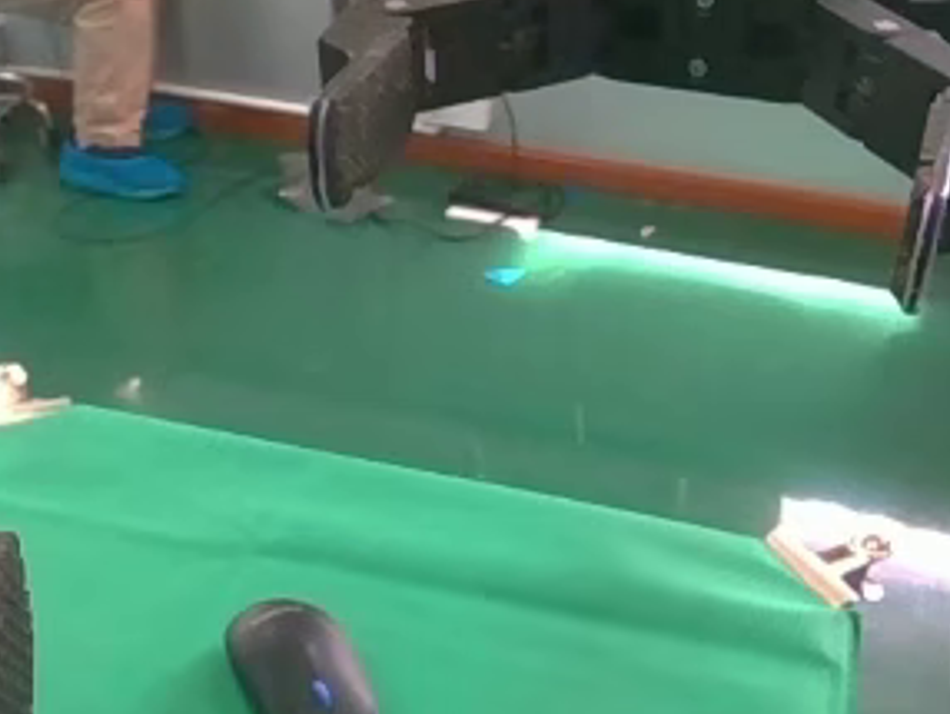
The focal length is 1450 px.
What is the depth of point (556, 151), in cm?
335.4
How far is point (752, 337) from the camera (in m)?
2.762
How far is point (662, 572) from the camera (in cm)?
85.5
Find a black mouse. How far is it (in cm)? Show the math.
Position in the image: (300, 679)
Endpoints: (249, 706), (356, 652)
Size in the image = sqrt((356 - 249)^2 + (706 - 652)^2) = 120 px
Real size: about 6.1 cm
Depth = focal length * real size / size in the image = 1450 * 6.1 / 120 = 73.7 cm
